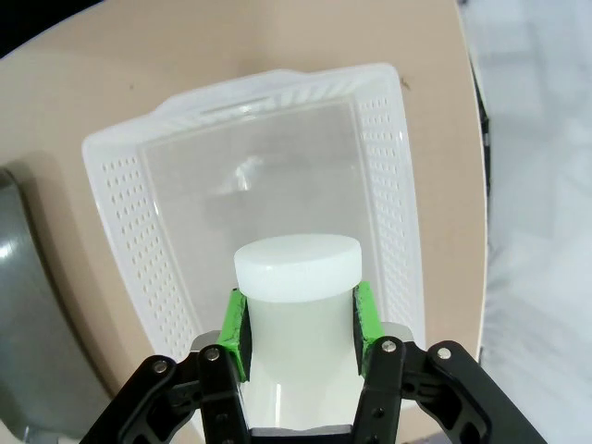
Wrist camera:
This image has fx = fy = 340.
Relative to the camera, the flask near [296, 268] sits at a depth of 12 centimeters.
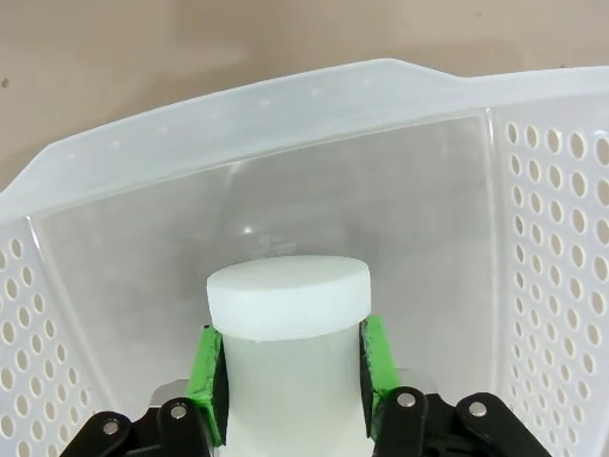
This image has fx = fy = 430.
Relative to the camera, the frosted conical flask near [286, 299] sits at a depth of 12 centimeters.
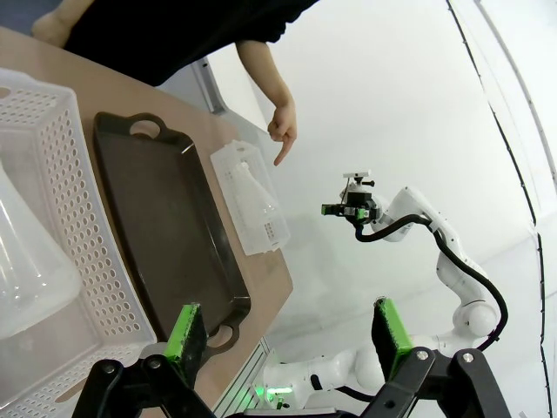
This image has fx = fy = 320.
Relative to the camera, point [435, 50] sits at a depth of 136 centimeters.
